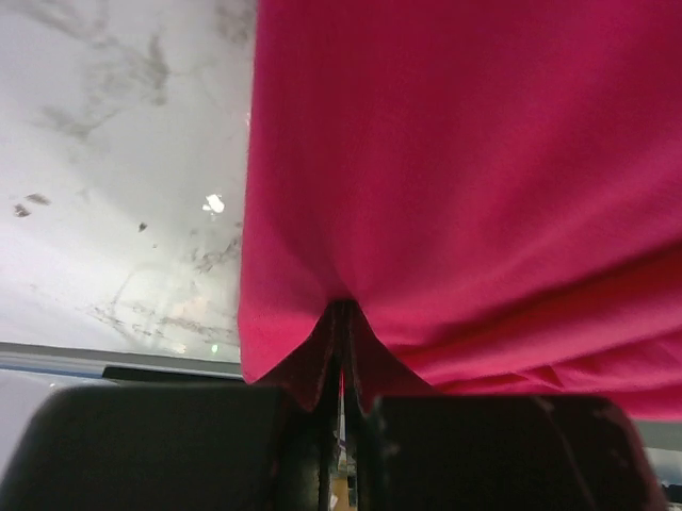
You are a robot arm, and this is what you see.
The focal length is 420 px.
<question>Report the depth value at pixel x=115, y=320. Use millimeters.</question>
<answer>221 millimeters</answer>
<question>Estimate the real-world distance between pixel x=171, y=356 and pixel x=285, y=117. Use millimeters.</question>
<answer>259 millimeters</answer>
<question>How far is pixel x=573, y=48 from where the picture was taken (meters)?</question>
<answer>0.057 meters</answer>
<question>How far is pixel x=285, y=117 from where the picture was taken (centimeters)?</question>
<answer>7.2 centimeters</answer>
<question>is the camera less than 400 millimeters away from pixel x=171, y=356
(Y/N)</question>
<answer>Y</answer>
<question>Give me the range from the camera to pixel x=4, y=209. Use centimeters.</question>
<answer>12.0 centimeters</answer>
